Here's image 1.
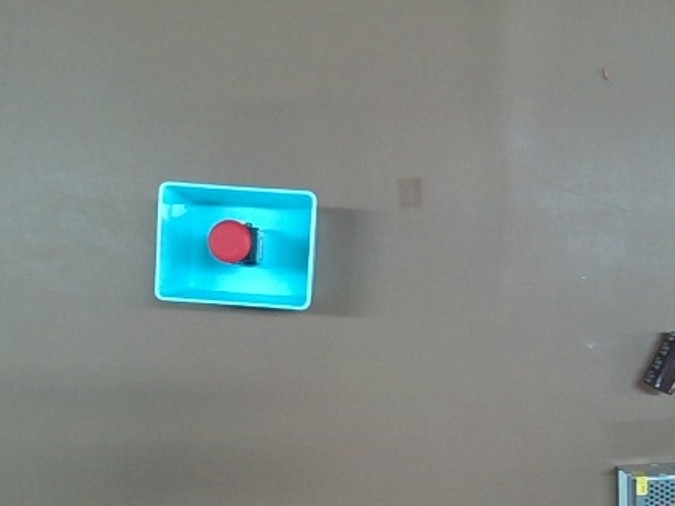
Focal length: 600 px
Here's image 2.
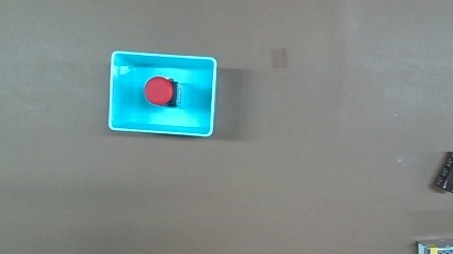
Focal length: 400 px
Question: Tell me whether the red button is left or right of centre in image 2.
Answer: left

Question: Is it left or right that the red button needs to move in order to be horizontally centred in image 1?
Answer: right

